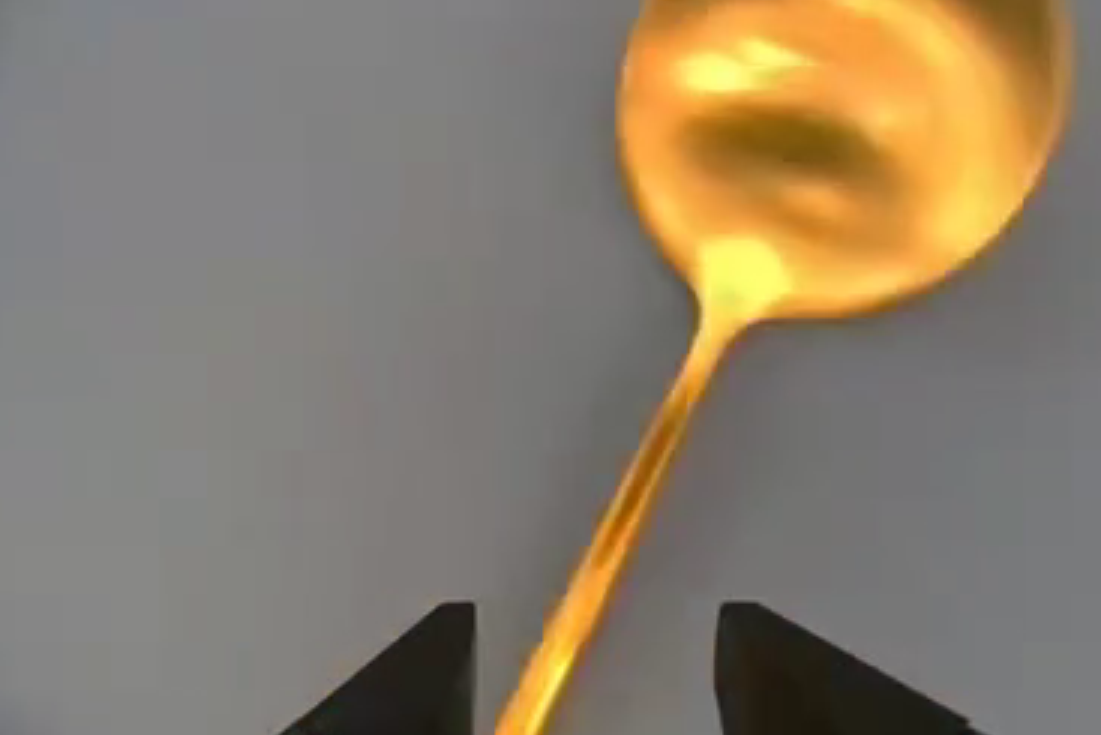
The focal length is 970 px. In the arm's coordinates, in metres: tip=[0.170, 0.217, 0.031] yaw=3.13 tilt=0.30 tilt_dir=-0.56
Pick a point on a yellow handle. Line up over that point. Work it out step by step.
Yellow handle: at (586, 601)
Where the gripper would land: (645, 533)
Error right in the picture ≈ -0.010 m
Error up in the picture ≈ -0.012 m
Picture right, in the arm's axes = (cos(yaw), sin(yaw)) = (cos(3.13), sin(3.13)) = (-1.000, 0.012)
Picture up, in the arm's axes = (-sin(yaw), cos(yaw)) = (-0.012, -1.000)
Move = error right × picture right + error up × picture up = -0.010 × (-1.000, 0.012) + (-0.012) × (-0.012, -1.000) = (0.010, 0.012) m
Goal = tip + move = (0.170, 0.217) + (0.010, 0.012) = (0.180, 0.229) m
Distance to move = √(0.010² + 0.012²) = 0.016 m
Lined up to begin with (within 0.02 m)? 0.016 < 0.02, so yes
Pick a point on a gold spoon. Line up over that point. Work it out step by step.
Gold spoon: at (844, 70)
Where the gripper would land: (645, 533)
Error right in the picture ≈ 0.025 m
Error up in the picture ≈ 0.067 m
Picture right, in the arm's axes = (cos(yaw), sin(yaw)) = (cos(3.13), sin(3.13)) = (-1.000, 0.012)
Picture up, in the arm's axes = (-sin(yaw), cos(yaw)) = (-0.012, -1.000)
Move = error right × picture right + error up × picture up = 0.025 × (-1.000, 0.012) + 0.067 × (-0.012, -1.000) = (-0.026, -0.067) m
Goal = tip + move = (0.170, 0.217) + (-0.026, -0.067) = (0.144, 0.150) m
Distance to move = √((-0.026)² + (-0.067)²) = 0.072 m
Lined up to begin with (within 0.02 m)? 0.072 ≥ 0.02, so no
